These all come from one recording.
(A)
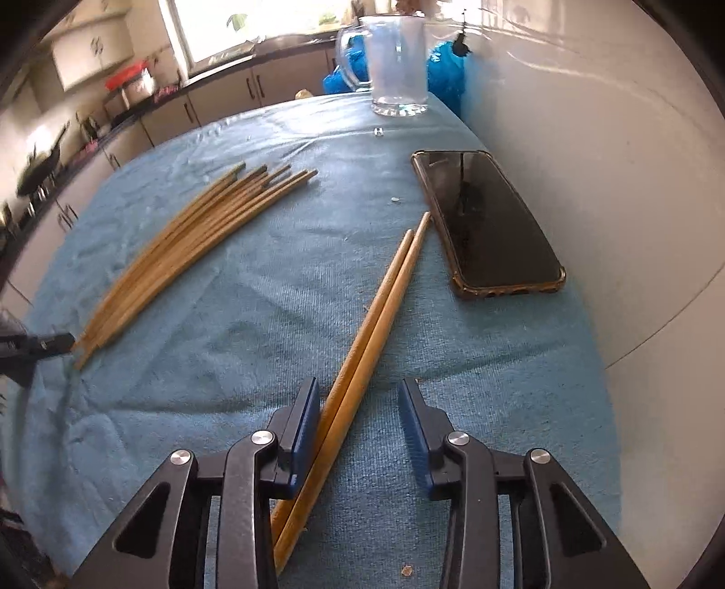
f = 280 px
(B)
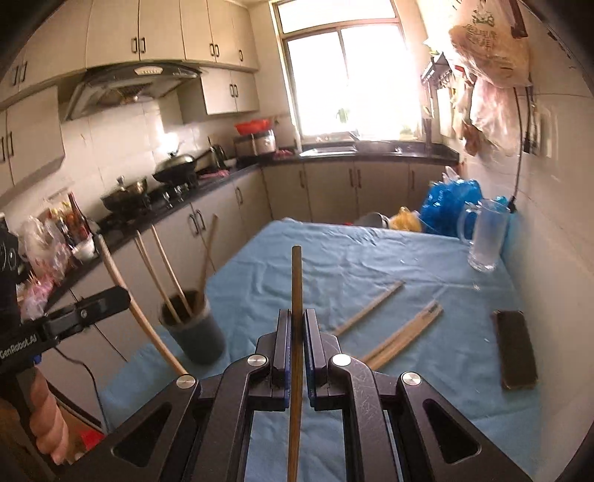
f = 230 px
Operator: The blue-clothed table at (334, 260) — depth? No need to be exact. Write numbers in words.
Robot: Fifty-one centimetres.
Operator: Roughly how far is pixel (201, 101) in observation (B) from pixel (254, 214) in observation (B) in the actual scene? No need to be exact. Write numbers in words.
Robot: Ninety-nine centimetres.
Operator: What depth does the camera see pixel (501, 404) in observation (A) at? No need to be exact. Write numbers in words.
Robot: Twelve centimetres.
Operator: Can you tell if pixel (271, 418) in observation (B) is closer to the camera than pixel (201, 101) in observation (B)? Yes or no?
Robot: Yes.
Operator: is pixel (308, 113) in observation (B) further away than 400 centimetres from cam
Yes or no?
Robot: No.
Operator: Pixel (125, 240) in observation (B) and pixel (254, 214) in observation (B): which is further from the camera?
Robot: Pixel (254, 214) in observation (B).
